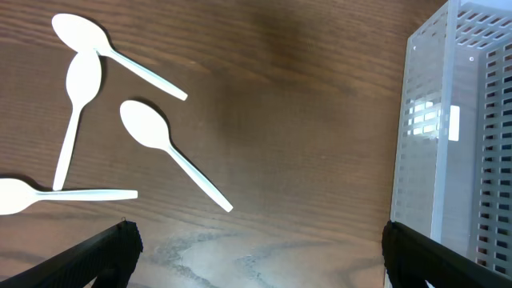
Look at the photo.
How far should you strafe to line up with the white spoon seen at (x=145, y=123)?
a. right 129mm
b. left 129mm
b. left 129mm
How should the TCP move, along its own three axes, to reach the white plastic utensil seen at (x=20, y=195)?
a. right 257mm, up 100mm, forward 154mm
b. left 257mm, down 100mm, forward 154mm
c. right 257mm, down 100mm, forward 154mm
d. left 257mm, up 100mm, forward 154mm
b. left 257mm, down 100mm, forward 154mm
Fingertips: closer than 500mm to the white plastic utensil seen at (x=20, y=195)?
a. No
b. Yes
b. Yes
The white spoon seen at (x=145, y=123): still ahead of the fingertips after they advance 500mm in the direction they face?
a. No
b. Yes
a. No
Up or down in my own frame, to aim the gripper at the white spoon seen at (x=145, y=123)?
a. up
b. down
b. down
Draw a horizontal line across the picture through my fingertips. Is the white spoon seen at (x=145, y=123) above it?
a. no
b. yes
b. yes
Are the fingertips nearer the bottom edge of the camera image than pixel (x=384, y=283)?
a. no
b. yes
a. no
